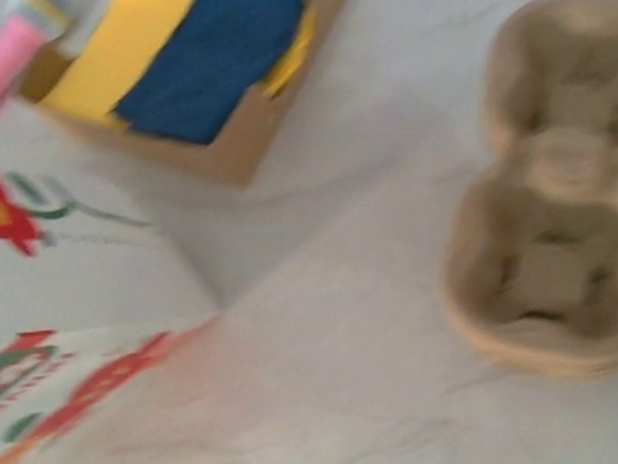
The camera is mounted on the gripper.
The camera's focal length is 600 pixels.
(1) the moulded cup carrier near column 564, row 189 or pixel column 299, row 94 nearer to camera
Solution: The nearer one is the moulded cup carrier near column 564, row 189.
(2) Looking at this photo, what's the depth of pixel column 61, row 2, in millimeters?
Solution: Looks like 595 millimeters.
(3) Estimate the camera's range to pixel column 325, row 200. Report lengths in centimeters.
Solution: The camera is 43.8 centimeters from pixel column 325, row 200.
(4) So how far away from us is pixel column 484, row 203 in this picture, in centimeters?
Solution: The depth is 31.5 centimeters.
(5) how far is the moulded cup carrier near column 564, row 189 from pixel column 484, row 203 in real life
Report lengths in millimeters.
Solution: ~41 millimeters
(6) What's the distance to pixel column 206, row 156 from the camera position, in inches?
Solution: Depth: 17.0 inches.
